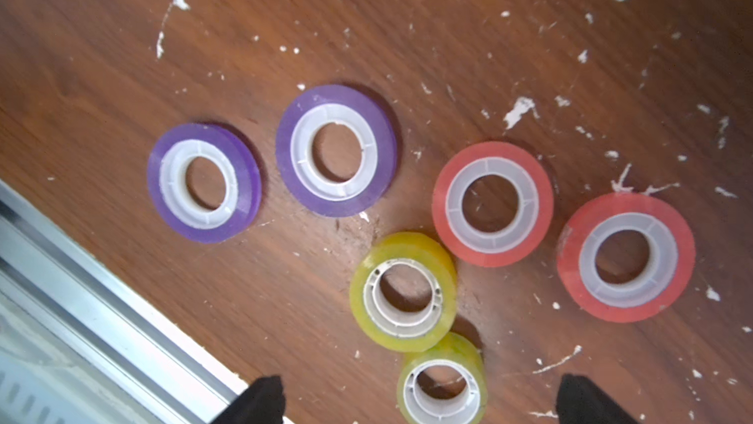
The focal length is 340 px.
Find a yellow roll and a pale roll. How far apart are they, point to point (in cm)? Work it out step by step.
Yellow roll: at (360, 299), depth ≈ 15.5 cm
Pale roll: at (441, 418), depth ≈ 16.5 cm
Difference across the image ≈ 6.8 cm
Depth difference = 16.5 − 15.5 = 1.0 cm
Distance = √(difference across the image² + depth difference²) = √(6.8² + 1.0²) = 6.9 cm
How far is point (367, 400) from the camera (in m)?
0.18
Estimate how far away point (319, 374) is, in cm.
18.3
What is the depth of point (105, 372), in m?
0.20
